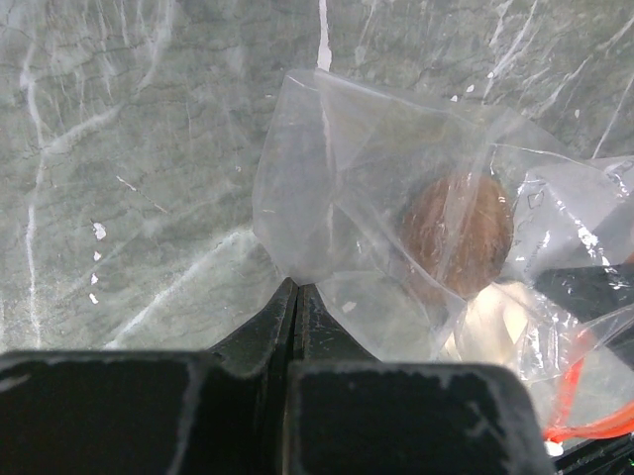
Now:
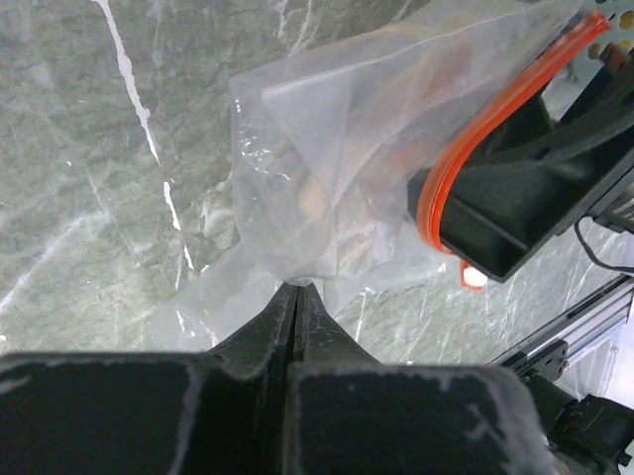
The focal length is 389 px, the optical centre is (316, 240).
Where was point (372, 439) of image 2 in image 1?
on the gripper
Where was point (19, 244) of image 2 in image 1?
[165, 257]
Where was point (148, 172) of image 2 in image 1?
[317, 188]
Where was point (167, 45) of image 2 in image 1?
[374, 39]
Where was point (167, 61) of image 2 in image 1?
[369, 60]
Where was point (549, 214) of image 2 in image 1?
moved
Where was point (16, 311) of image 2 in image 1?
[145, 331]
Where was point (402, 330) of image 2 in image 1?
hidden
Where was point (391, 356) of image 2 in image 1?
hidden
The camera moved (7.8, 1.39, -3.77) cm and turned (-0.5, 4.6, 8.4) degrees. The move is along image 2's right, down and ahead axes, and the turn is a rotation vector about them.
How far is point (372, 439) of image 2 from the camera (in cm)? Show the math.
In image 1: it moves with the camera, so can't triangulate
Depth by eye ≈ 3.0 cm
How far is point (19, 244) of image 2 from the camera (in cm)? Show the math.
In image 1: (165, 257)
Lens distortion: small
Corrected for the turn = (165, 257) rotated by (0.5, -4.6, -8.4) degrees = (132, 279)
Shift in x = 132 − 19 = 113 px
Pixels from centre = 132 − 316 = -184 px
Depth = (focal length × move right − pixels from centre × move ahead) ÷ shift = (389 × 7.8 − (-184) × (-3.77)) ÷ 113 = (3034.2 − 693.68) ÷ 113 = 2340.52 ÷ 113 = 20.7 cm
